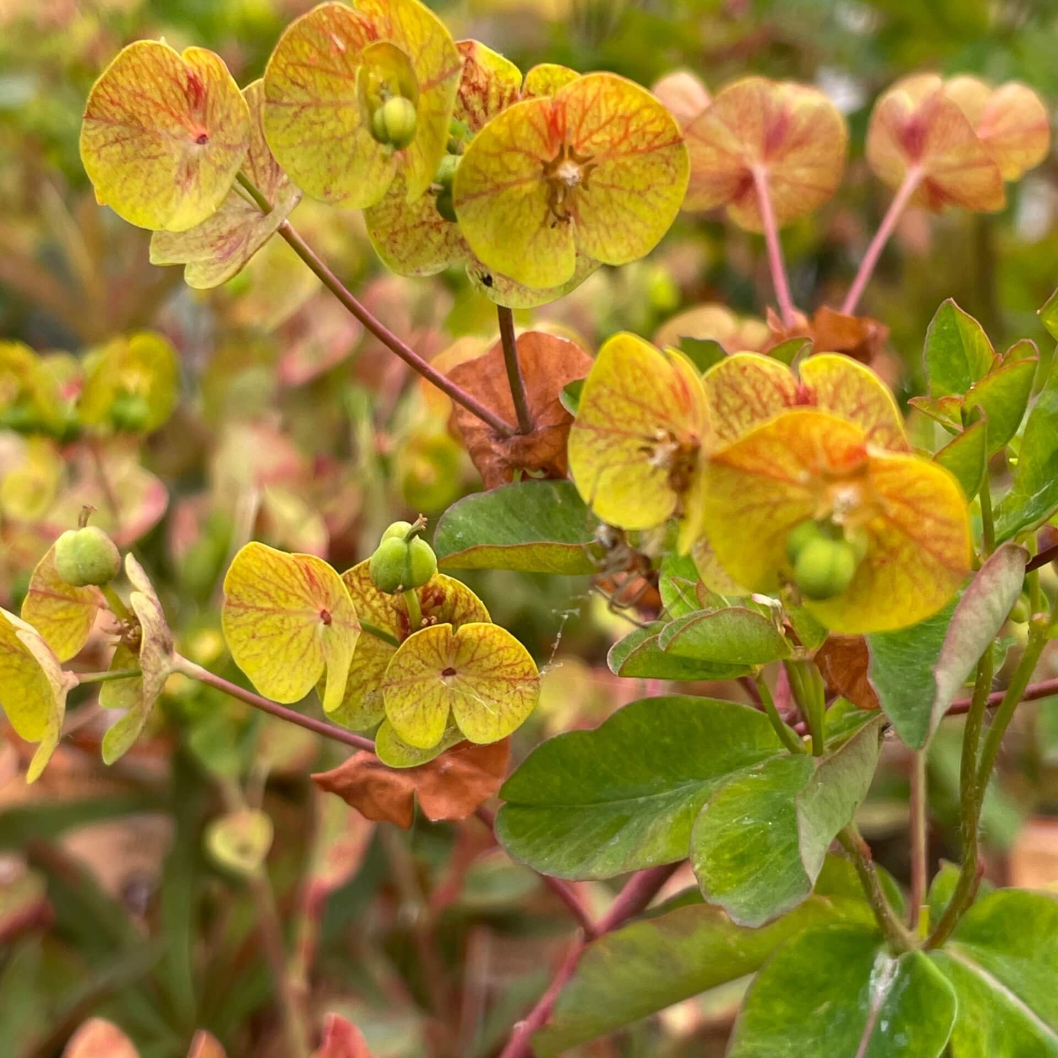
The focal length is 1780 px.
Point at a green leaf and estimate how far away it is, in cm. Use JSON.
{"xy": [627, 786], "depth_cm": 14.5}
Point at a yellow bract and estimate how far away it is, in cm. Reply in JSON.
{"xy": [847, 497], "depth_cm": 11.7}
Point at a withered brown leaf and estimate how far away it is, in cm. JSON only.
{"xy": [424, 783], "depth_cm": 14.7}
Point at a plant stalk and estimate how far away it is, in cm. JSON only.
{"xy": [372, 320], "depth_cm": 14.1}
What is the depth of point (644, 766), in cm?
14.5
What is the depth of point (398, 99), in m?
0.126
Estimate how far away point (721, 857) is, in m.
0.133
